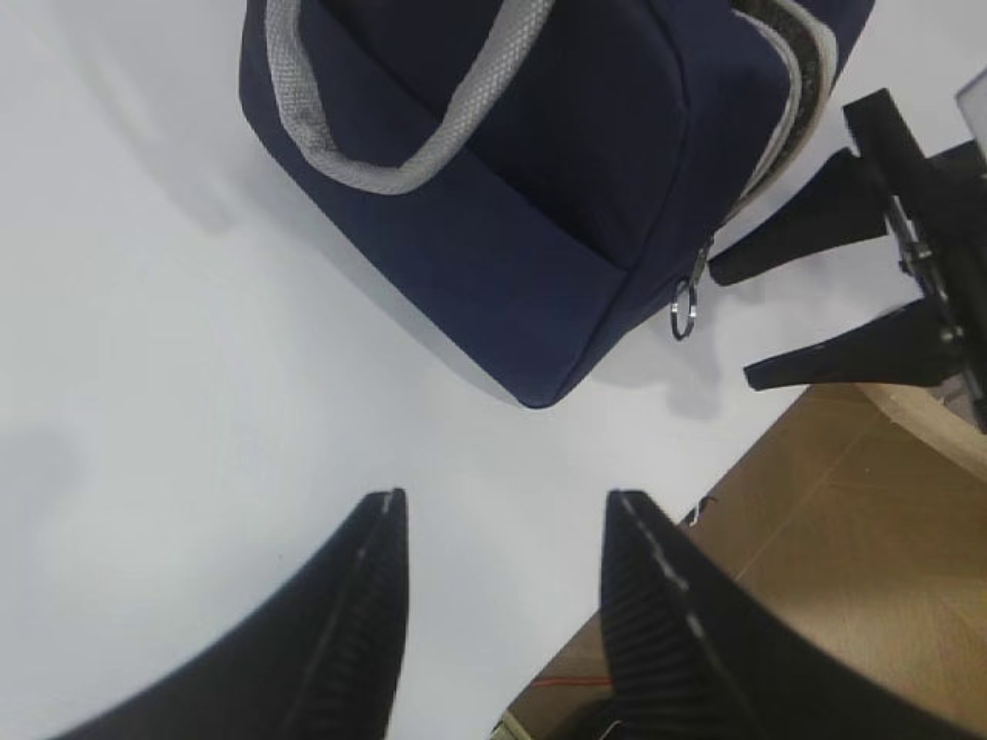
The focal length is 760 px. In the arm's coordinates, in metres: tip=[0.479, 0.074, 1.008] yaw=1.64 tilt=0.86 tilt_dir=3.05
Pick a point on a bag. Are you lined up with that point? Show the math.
Bag: at (535, 162)
Spot straight below the gripper: (403, 670)
Error right in the picture ≈ 0.024 m
Error up in the picture ≈ 0.148 m
Picture right, in the arm's axes = (cos(yaw), sin(yaw)) = (cos(1.64), sin(1.64)) = (-0.069, 0.998)
Picture up, in the arm's axes = (-sin(yaw), cos(yaw)) = (-0.998, -0.069)
Move = error right × picture right + error up × picture up = 0.024 × (-0.069, 0.998) + 0.148 × (-0.998, -0.069) = (-0.149, 0.014) m
New position = tip + move = (0.479, 0.074) + (-0.149, 0.014) = (0.330, 0.088) m
Distance to move = √((-0.149)² + 0.014²) = 0.150 m
Lined up (within 0.02 m)? 0.150 ≥ 0.02, so no
